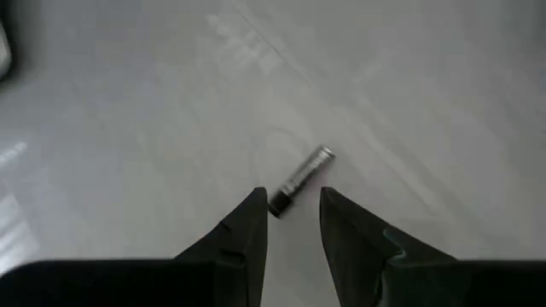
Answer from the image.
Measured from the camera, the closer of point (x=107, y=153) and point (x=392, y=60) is point (x=392, y=60).
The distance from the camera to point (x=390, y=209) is 13.7 centimetres.
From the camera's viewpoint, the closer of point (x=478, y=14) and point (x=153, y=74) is point (x=478, y=14).
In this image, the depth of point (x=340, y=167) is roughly 14.5 centimetres.
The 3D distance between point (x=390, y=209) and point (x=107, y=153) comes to 16.9 centimetres.
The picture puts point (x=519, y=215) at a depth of 12.6 centimetres.
